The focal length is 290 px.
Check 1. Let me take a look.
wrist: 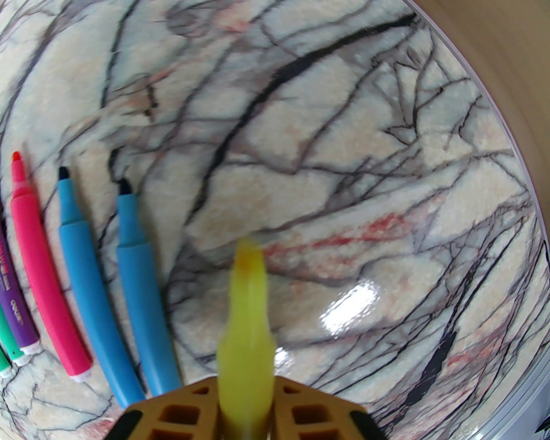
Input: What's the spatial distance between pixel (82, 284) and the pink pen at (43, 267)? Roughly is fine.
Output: 0.03m
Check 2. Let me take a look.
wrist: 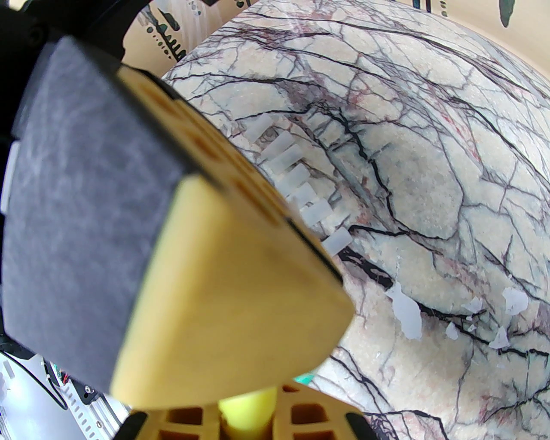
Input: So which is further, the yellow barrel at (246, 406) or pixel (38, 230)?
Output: The yellow barrel at (246, 406)
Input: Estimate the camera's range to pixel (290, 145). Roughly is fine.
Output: 0.29m
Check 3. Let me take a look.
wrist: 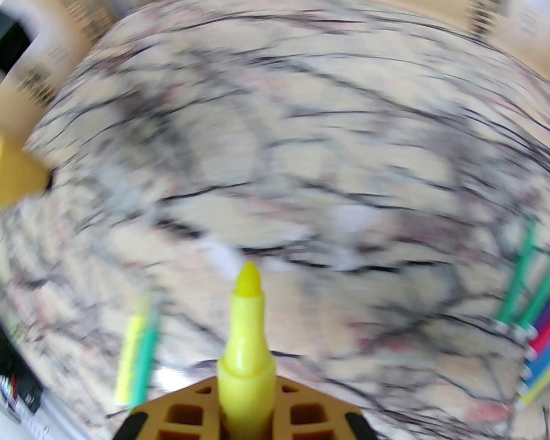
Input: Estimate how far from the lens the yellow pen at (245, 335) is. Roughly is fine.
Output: 0.06m
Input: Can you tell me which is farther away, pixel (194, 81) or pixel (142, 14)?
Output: Pixel (142, 14)
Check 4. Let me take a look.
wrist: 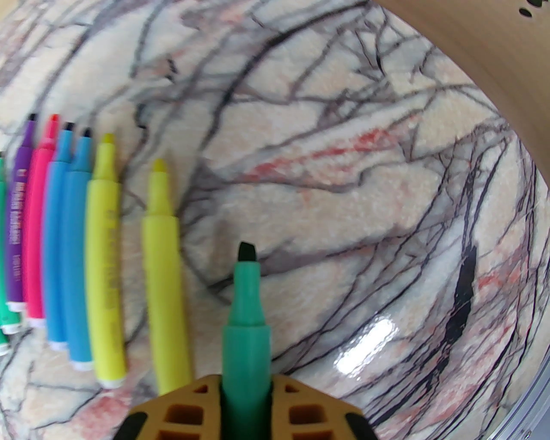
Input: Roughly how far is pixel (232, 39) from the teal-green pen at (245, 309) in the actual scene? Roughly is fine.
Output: 0.14m
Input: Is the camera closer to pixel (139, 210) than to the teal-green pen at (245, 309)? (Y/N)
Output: N
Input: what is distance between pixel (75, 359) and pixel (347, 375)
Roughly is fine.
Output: 0.13m
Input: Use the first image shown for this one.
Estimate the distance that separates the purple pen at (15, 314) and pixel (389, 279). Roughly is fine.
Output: 0.19m
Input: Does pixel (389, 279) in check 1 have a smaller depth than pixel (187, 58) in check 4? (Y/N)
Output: Y
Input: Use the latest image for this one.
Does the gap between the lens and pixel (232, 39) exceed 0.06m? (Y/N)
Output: Y
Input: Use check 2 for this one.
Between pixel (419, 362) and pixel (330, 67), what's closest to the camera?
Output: Pixel (419, 362)
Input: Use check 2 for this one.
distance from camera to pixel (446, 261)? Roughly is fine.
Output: 0.20m
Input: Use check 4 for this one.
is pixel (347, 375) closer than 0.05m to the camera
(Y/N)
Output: N
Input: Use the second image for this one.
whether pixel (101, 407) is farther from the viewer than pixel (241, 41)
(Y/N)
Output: N
